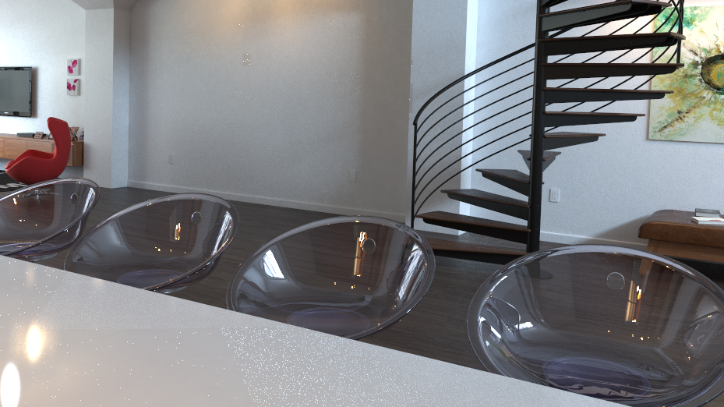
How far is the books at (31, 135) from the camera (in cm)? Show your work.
Endpoints: (16, 135), (46, 135)
Physical size ≈ 48.4 cm
Size in the image = 46 - 16 = 30 px
Focal length ≈ 690 px
Distance = focal length * physical size / size in the image = 690 * 48.4 / 30 = 1113.2 cm
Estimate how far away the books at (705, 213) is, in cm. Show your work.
Endpoints: (695, 211), (720, 214)
Physical size ≈ 21.4 cm
Size in the image = sqrt((720 - 695)^2 + (214 - 211)^2) = 25 px
Distance = focal length * physical size / size in the image = 690 * 21.4 / 25 = 590.6 cm
